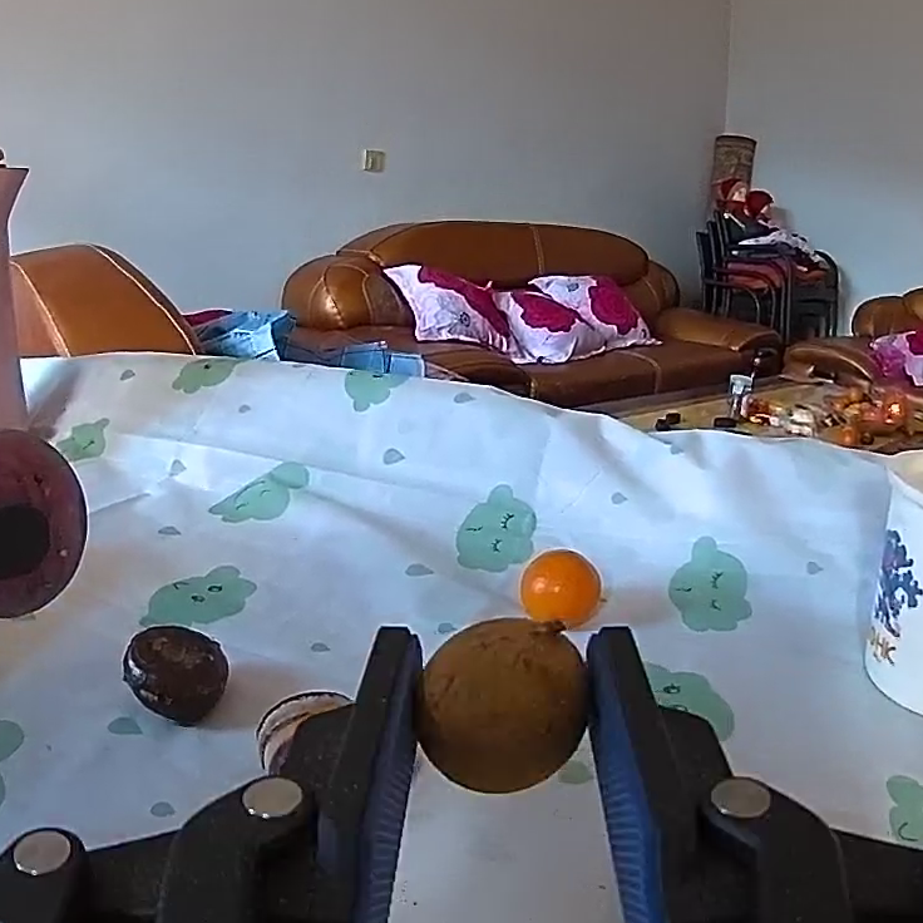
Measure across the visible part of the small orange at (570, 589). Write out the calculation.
Physical size ≈ 3.9 cm
Opposite edges: (519, 579), (603, 596)
Apparent size = √((603 − 519)² + (596 − 579)²) = 86 px
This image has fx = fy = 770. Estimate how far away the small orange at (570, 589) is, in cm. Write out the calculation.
Depth = focal length × physical size ÷ apparent size = 770 × 3.9 ÷ 86 = 34.9 cm
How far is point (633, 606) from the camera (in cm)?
36.6
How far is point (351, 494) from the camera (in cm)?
45.3
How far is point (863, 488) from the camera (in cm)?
39.9
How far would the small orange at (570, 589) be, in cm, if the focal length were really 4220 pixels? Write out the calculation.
Depth = focal length × physical size ÷ apparent size = 4220 × 3.9 ÷ 86 = 191.4 cm
